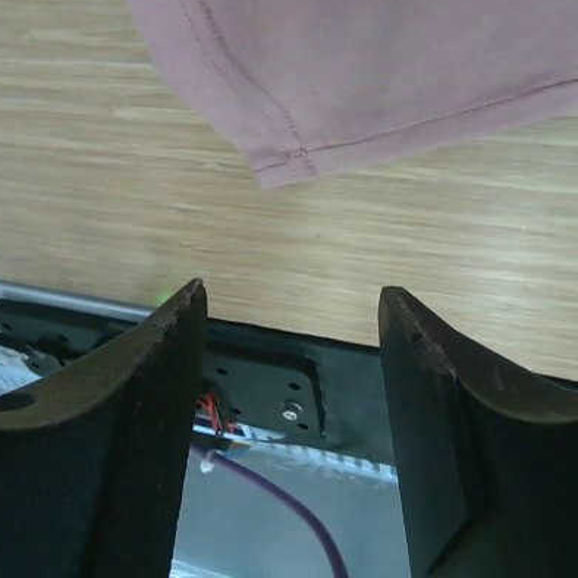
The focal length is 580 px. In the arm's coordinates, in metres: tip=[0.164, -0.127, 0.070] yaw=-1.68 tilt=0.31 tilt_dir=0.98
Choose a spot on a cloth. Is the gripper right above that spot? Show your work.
Cloth: at (358, 19)
Spot straight below the gripper: (350, 160)
Gap right in the picture ≈ 0.001 m
Gap up in the picture ≈ 0.049 m
Picture right, in the arm's axes = (cos(yaw), sin(yaw)) = (cos(-1.68), sin(-1.68)) = (-0.109, -0.994)
Picture up, in the arm's axes = (-sin(yaw), cos(yaw)) = (0.994, -0.109)
Move = gap right × picture right + gap up × picture up = 0.001 × (-0.109, -0.994) + 0.049 × (0.994, -0.109) = (0.049, -0.006) m
Target = tip + move = (0.164, -0.127) + (0.049, -0.006) = (0.213, -0.133) m
Length of the move = √(0.049² + (-0.006)²) = 0.049 m
Lined up (within 0.02 m)? 0.049 ≥ 0.02, so no
